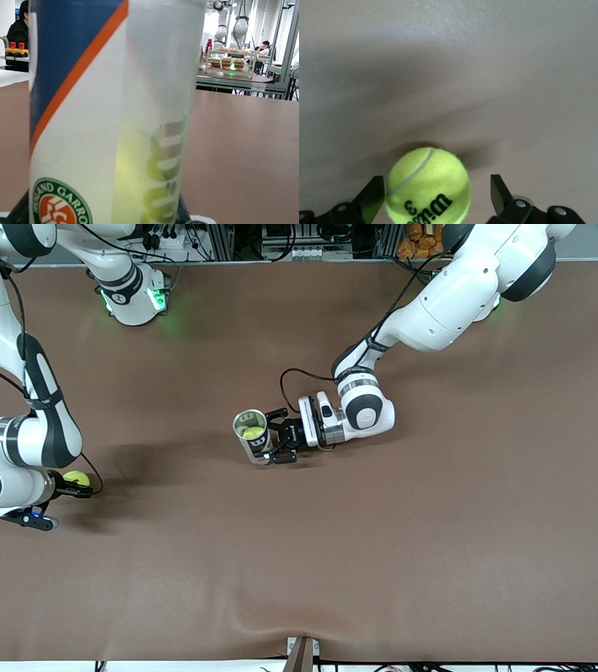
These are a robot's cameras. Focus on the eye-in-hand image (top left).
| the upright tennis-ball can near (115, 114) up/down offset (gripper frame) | up: 65 mm |
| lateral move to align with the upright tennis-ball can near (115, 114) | right: 8 mm |
